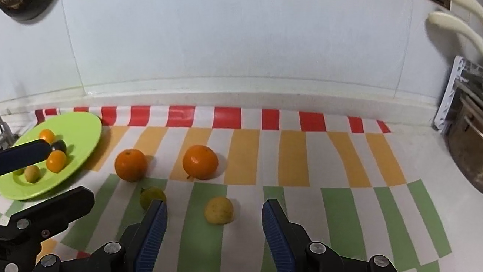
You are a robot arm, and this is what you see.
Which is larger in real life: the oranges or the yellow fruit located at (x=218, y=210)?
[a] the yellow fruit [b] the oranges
[b] the oranges
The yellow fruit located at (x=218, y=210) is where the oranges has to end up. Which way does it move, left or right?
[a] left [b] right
[b] right
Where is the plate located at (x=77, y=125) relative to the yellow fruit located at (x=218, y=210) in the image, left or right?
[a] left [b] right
[a] left
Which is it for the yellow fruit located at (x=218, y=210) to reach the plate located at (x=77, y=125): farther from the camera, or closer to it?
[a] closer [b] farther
[b] farther
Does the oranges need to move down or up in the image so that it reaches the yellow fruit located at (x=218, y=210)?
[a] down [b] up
[a] down
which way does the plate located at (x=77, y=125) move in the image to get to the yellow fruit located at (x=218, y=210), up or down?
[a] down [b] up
[a] down
